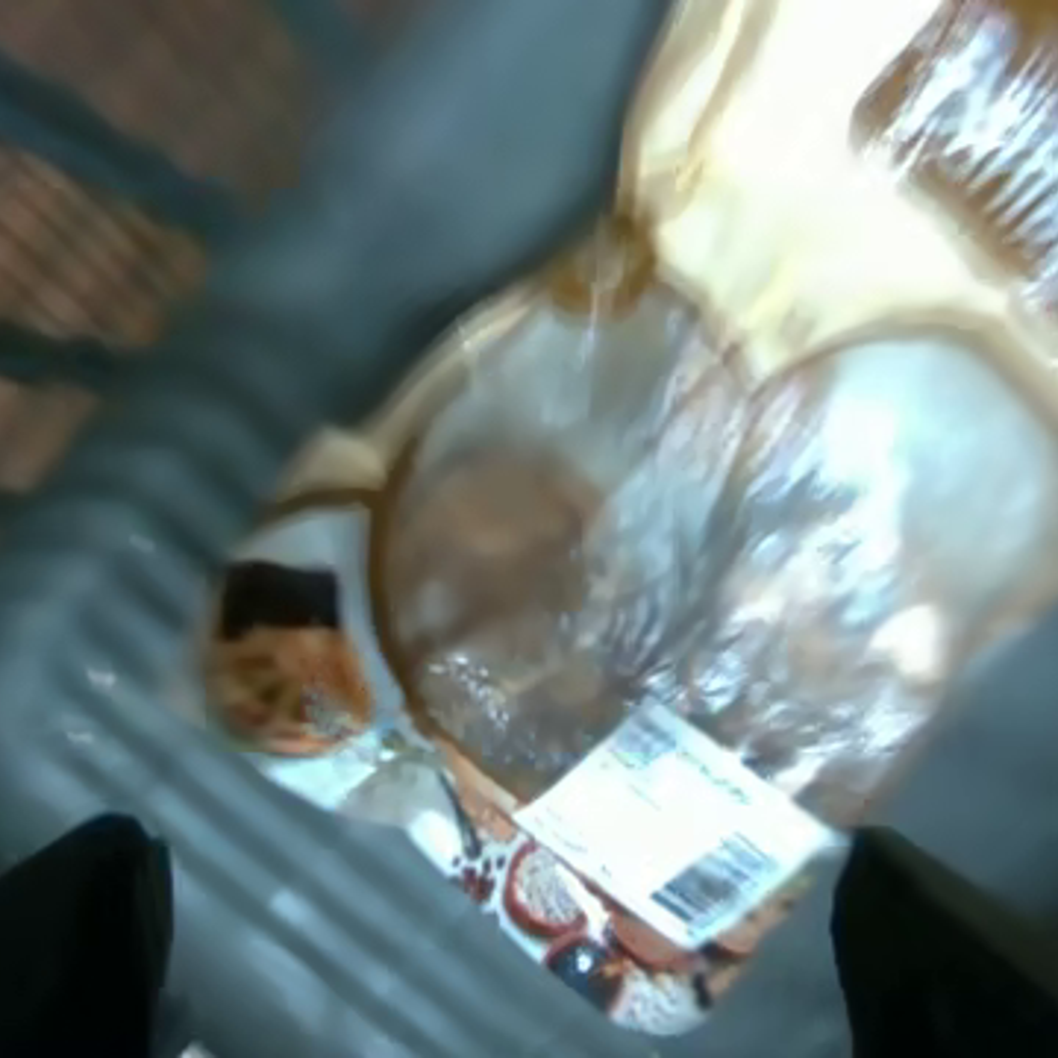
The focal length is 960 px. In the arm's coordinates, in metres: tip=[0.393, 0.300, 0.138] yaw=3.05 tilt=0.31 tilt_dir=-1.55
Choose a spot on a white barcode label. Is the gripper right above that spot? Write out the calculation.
White barcode label: at (659, 818)
Spot straight below the gripper: (501, 634)
Error right in the picture ~ 0.031 m
Error up in the picture ~ -0.035 m
Picture right, in the arm's axes = (cos(yaw), sin(yaw)) = (cos(3.05), sin(3.05)) = (-0.996, 0.091)
Picture up, in the arm's axes = (-sin(yaw), cos(yaw)) = (-0.091, -0.996)
Move = error right * picture right + error up * picture up = 0.031 * (-0.996, 0.091) + (-0.035) * (-0.091, -0.996) = (-0.028, 0.038) m
Target = tip + move = (0.393, 0.300) + (-0.028, 0.038) = (0.365, 0.338) m
Length of the move = sqrt((-0.028)**2 + 0.038**2) = 0.047 m
Lined up (within 0.02 m)? 0.047 >= 0.02, so no
